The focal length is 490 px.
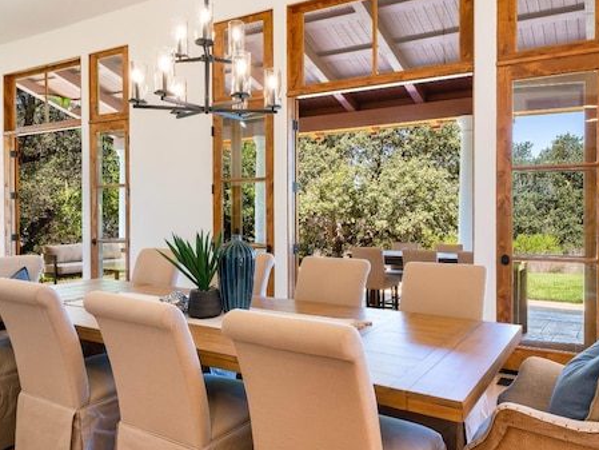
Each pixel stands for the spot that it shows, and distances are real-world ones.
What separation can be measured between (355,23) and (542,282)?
8.65ft

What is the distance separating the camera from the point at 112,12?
5.55 m

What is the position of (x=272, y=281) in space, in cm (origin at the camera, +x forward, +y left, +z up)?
(459, 24, -52)

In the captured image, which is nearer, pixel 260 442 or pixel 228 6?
pixel 260 442

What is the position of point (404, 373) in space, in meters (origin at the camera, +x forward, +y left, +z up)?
(1.61, -0.34, -0.48)

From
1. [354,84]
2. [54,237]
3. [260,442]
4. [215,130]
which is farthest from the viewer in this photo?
[54,237]

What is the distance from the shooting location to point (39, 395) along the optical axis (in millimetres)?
2294

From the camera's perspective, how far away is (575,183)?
336 centimetres

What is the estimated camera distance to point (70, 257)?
7852mm

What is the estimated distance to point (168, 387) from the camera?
5.76ft

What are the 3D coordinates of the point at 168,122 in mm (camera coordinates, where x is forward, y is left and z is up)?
(5206, 1369, 1081)

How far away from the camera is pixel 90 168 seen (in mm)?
5857

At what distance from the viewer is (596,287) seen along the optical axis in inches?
129

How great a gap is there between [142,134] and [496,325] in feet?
14.3

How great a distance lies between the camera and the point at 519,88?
3.49 m

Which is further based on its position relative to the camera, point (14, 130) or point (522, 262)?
point (14, 130)

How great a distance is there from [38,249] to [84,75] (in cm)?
550

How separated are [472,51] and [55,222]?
901 centimetres

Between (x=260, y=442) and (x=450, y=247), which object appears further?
(x=450, y=247)

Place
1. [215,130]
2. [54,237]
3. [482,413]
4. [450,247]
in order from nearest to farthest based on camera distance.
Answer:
1. [482,413]
2. [215,130]
3. [450,247]
4. [54,237]

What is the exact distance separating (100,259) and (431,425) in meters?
4.77

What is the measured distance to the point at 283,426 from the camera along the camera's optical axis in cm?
150

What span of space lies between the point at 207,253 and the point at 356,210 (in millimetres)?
7663
